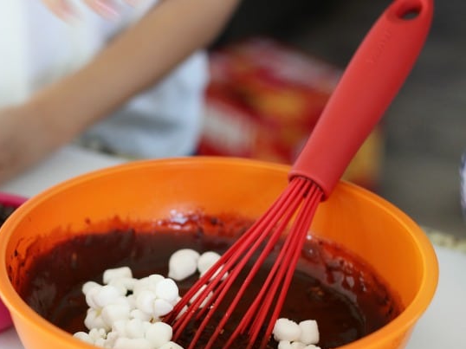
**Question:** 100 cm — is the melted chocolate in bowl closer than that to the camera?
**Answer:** yes

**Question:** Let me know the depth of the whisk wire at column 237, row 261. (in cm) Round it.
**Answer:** 69 cm

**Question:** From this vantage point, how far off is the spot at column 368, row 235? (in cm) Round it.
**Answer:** 68 cm

